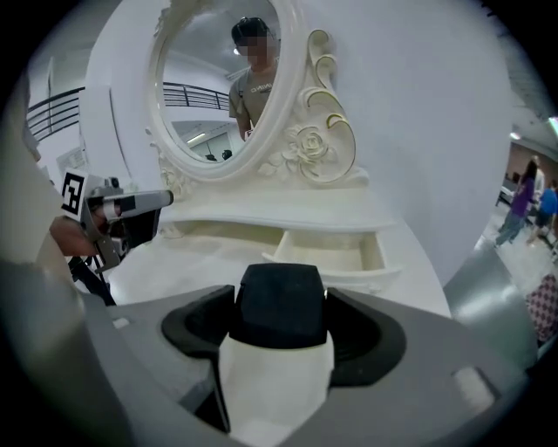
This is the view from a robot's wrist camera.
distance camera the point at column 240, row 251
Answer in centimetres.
30.3 cm

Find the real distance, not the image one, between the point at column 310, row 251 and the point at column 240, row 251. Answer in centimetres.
16.6 cm

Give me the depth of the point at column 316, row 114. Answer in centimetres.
20.6 cm

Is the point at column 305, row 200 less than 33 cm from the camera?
yes

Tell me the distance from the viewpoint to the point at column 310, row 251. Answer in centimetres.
24.1 cm

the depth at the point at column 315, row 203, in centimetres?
24.0 cm

